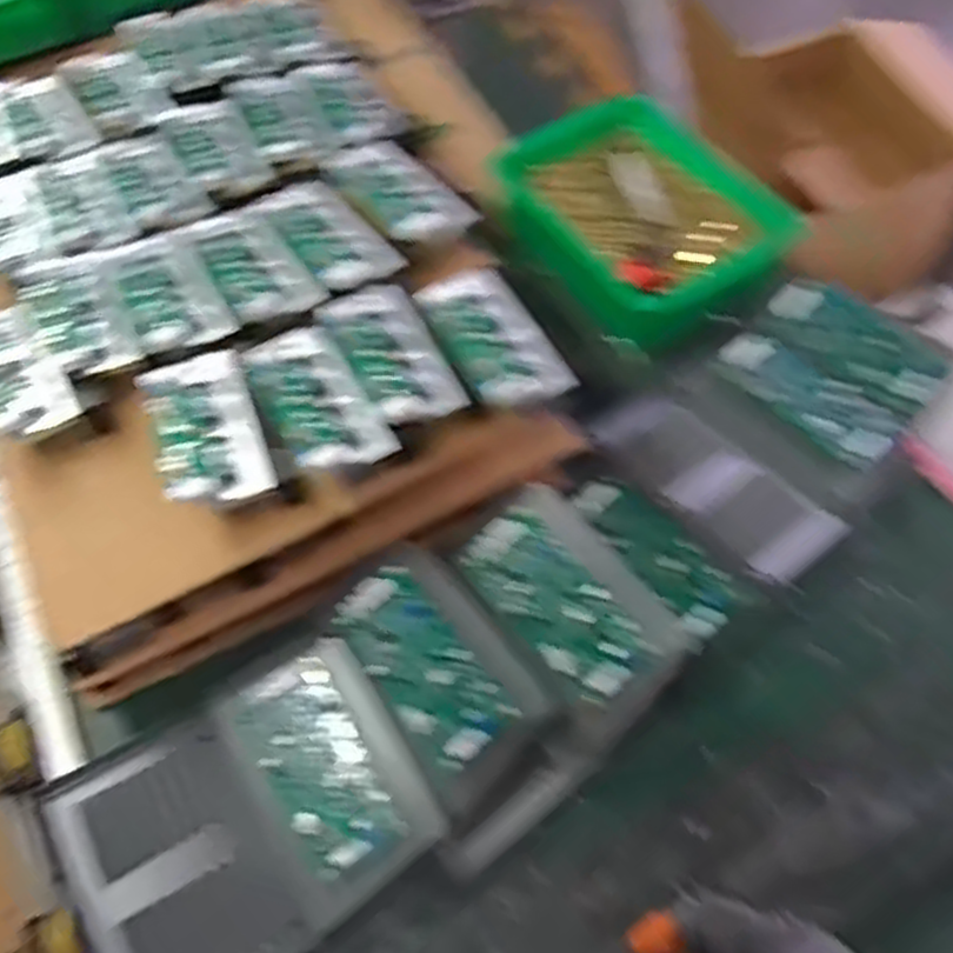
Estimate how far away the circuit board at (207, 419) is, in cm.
61.8
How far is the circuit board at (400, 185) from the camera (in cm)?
73.7
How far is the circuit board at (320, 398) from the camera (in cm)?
62.1
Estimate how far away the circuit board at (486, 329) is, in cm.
64.2
